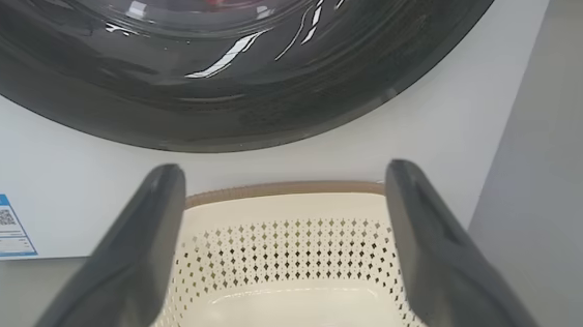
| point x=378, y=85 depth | 15 in |
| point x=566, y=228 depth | 26 in |
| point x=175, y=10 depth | 17 in |
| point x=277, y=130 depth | 17 in |
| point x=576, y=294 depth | 24 in |
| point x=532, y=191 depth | 28 in |
